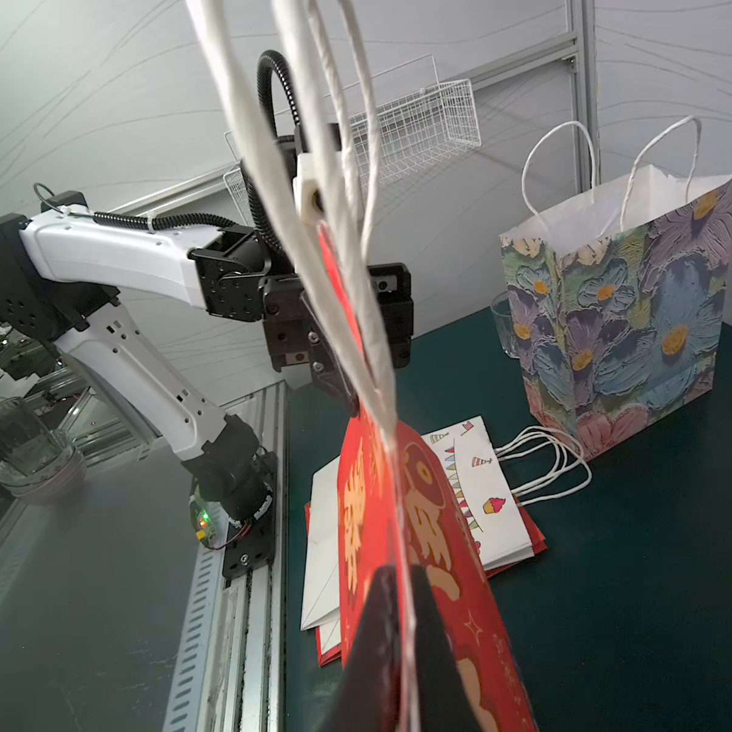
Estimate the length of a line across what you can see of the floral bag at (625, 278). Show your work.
Physical span: about 29.6 cm
Edges: (581, 193), (690, 400)
Apparent span = sqrt((690 - 581)^2 + (400 - 193)^2) = 234 px
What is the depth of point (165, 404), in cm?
49.5
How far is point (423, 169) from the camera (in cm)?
75.6
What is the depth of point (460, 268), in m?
0.86
